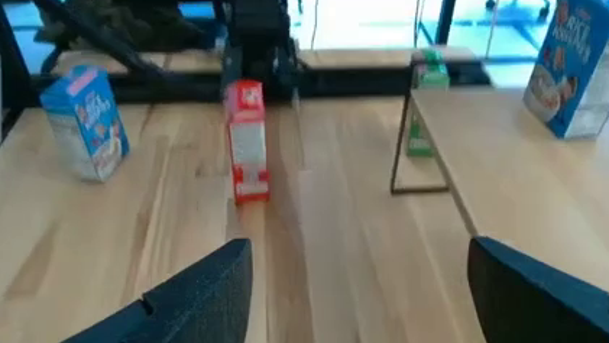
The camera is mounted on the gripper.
Find the real distance, not the image one, between pixel column 457, row 262 and pixel column 346, row 65. Roughly is fine.

~455 mm

Say whether pixel column 457, row 262 is located less than 1000 mm from the camera that shot this. Reply YES or NO.

YES

Is it pixel column 560, row 55 or pixel column 346, row 65 that's closer to the camera?

pixel column 560, row 55

How far is pixel column 517, row 172 from me, looking through this camera? Roughly is fine.

~394 mm

How much more distant than pixel column 499, row 168 is pixel column 190, row 26? Roughly is fine.

~685 mm

What is the distance between the camera and pixel column 25, row 91? Roughly is fine.

~721 mm

